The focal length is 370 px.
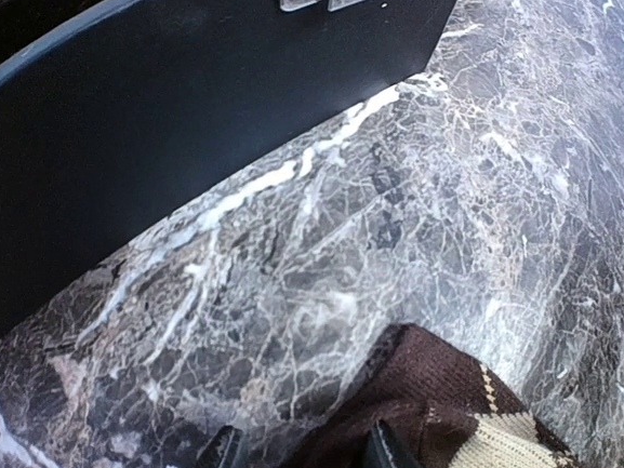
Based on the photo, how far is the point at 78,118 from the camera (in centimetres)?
5.9

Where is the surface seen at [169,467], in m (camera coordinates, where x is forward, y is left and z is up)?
(0.089, 0.042, -0.069)

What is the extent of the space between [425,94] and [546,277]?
0.09 metres

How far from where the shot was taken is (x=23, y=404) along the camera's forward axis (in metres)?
0.09

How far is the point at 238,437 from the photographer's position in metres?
0.08

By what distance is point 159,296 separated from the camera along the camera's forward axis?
10.6cm

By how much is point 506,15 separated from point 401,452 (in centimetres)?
22.7

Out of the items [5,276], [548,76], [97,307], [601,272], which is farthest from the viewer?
[548,76]

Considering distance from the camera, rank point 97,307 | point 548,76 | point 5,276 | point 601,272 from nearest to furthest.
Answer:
point 5,276, point 97,307, point 601,272, point 548,76

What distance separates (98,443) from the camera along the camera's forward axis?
8.9cm

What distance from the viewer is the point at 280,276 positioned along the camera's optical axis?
112 mm

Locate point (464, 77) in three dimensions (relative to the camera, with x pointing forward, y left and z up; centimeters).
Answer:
(14.9, -6.9, 7.1)

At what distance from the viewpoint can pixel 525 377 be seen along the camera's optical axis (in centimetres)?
10.7

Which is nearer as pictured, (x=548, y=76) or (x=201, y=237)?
(x=201, y=237)

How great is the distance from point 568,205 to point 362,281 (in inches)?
3.88

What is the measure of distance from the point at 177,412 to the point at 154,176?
6.8 centimetres

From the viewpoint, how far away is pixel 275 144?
12.3 centimetres

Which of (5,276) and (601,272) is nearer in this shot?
(5,276)

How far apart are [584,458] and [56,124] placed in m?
0.19

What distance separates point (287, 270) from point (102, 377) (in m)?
0.07

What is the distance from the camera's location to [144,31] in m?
0.05

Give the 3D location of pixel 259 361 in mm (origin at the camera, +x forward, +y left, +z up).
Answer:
(103, 15, -37)

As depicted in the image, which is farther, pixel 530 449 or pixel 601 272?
pixel 601 272
